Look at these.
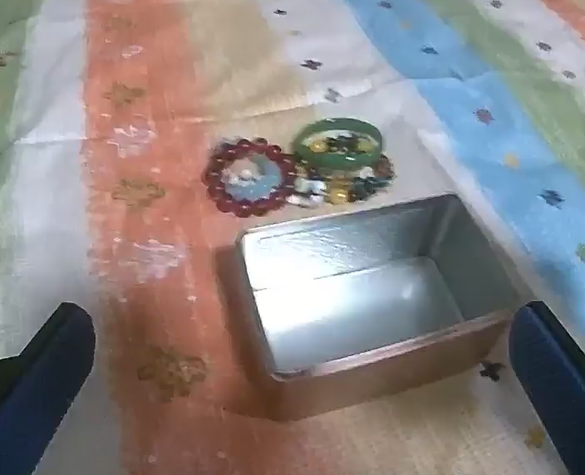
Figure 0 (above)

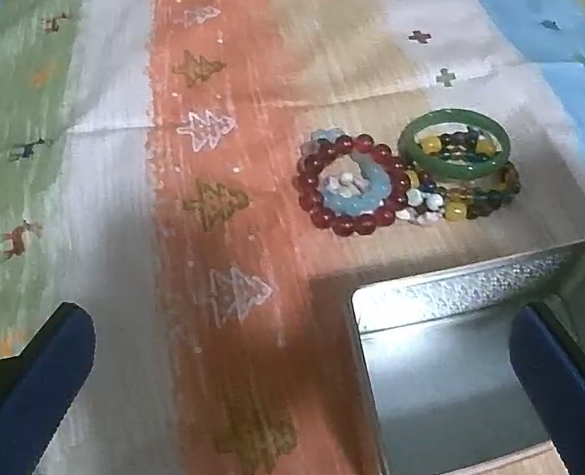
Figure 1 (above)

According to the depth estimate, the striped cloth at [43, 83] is 15.1 inches from the camera.
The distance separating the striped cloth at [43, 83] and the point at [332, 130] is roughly 9.8 inches.
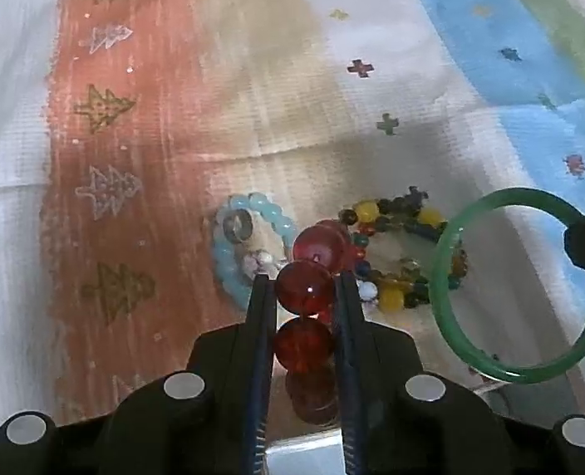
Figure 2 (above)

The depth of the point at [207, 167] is 12.4 inches.
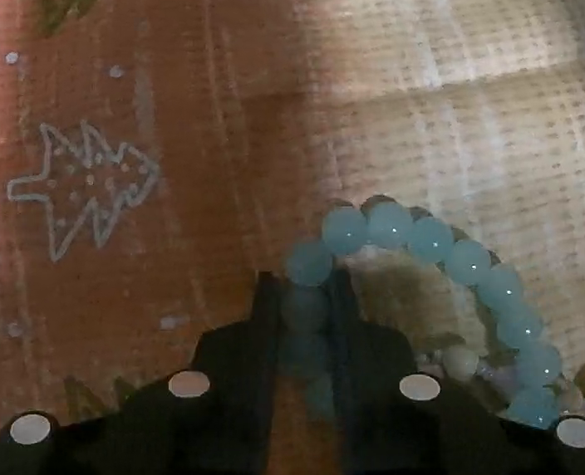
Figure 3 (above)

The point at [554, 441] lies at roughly 2.6 inches from the camera.
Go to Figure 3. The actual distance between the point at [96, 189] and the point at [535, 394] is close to 4.7 inches.
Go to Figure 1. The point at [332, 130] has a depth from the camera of 13.8 inches.
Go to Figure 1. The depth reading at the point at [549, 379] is 3.6 inches.
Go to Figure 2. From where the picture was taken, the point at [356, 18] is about 15.3 inches away.
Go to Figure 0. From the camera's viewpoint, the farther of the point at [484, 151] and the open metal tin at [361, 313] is the point at [484, 151].
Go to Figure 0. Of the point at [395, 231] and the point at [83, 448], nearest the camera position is the point at [83, 448].
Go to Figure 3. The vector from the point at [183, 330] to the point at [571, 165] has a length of 4.3 inches.
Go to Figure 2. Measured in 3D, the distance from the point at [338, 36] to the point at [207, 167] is 6.2 inches.
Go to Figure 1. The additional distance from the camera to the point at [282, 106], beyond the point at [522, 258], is 5.3 inches.
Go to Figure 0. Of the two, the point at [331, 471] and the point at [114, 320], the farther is the point at [114, 320].
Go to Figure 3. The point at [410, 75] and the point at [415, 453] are 3.8 inches apart.
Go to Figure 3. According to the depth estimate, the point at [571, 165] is 4.9 inches from the camera.
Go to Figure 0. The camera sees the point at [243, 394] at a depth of 11.3 inches.
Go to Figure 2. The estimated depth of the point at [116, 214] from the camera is 11.5 inches.
